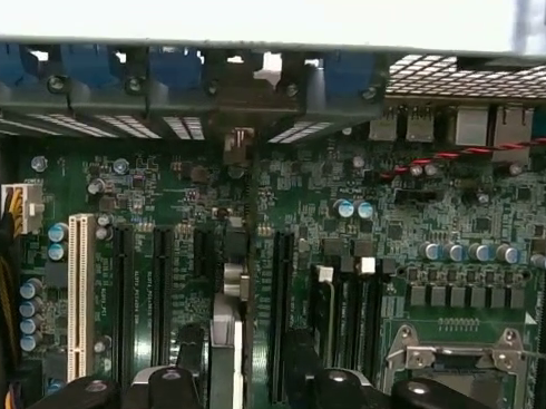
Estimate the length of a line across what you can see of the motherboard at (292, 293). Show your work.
Actual size ≈ 27.1 cm
Opposite edges: (22, 305), (544, 282)
Size in pixels = √((544 - 22)² + (305 - 282)²) = 523 px
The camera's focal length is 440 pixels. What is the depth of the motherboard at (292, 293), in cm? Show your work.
Distance from the camera = focal length · actual size / size in pixels = 440 · 27.1 / 523 = 22.8 cm
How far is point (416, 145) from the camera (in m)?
0.22
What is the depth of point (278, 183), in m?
0.22
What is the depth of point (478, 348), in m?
0.23
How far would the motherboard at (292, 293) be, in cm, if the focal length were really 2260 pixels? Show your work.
Distance from the camera = focal length · actual size / size in pixels = 2260 · 27.1 / 523 = 117.1 cm
